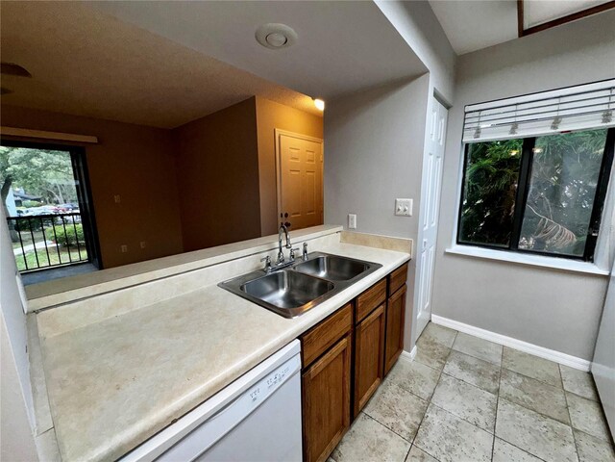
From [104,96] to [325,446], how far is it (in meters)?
4.00

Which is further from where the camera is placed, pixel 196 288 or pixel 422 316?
pixel 422 316

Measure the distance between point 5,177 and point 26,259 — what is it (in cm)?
121

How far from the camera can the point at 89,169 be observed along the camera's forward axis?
12.3 ft

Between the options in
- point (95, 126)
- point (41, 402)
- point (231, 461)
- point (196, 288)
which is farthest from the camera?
point (95, 126)

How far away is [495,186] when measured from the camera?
6.82 ft

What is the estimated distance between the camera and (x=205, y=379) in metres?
0.66

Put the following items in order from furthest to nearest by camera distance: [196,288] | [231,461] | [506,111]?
[506,111]
[196,288]
[231,461]

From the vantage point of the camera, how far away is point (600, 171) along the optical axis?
1687mm

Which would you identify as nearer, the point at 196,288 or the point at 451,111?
the point at 196,288

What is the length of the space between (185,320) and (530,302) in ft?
8.01

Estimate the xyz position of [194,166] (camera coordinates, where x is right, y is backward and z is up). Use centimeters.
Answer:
(-187, -409, 107)

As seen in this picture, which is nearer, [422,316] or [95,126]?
[422,316]

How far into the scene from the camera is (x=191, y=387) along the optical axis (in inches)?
24.8

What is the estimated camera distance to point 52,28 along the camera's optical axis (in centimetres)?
169

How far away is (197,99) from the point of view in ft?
9.94

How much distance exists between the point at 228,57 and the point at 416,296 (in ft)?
6.59

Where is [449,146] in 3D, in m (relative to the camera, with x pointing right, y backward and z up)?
(1.21, -2.12, 0.72)

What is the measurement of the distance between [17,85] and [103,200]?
1721 millimetres

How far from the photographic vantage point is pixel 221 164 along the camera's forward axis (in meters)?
3.52

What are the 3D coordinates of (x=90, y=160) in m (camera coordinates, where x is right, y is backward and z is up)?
(-3.29, -3.76, 1.07)

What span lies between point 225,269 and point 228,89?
230cm

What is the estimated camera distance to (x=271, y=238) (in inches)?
67.2
